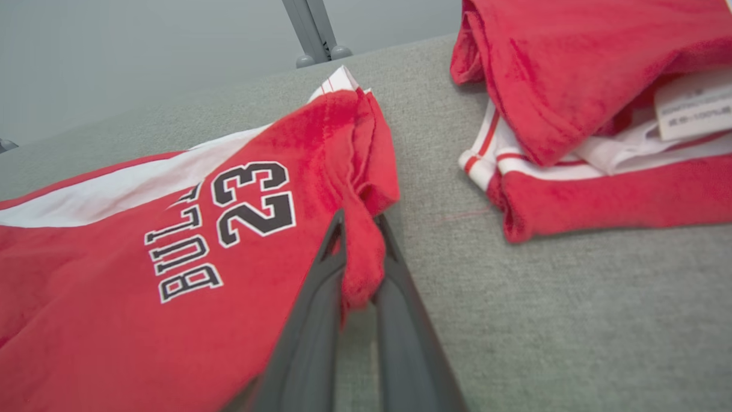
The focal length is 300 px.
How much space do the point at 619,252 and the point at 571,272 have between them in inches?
0.82

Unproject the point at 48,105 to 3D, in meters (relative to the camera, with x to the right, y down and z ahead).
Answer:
(-0.776, -0.245, 0.675)

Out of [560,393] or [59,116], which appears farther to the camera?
[59,116]

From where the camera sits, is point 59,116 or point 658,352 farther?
point 59,116

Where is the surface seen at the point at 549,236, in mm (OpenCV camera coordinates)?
(75, 12, 120)

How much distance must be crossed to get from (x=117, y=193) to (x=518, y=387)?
23.6cm

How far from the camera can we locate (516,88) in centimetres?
14.5

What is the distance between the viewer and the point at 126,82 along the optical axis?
60.6 cm

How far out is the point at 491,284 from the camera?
115mm

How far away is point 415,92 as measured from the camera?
0.660ft

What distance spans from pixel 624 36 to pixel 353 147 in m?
0.13

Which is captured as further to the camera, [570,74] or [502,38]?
[502,38]

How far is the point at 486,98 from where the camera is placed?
18.0 cm

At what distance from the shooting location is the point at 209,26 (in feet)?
1.67

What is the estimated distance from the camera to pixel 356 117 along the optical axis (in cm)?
15.7

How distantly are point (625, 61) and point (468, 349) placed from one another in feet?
0.40

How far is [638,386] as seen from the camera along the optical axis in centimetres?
8.9
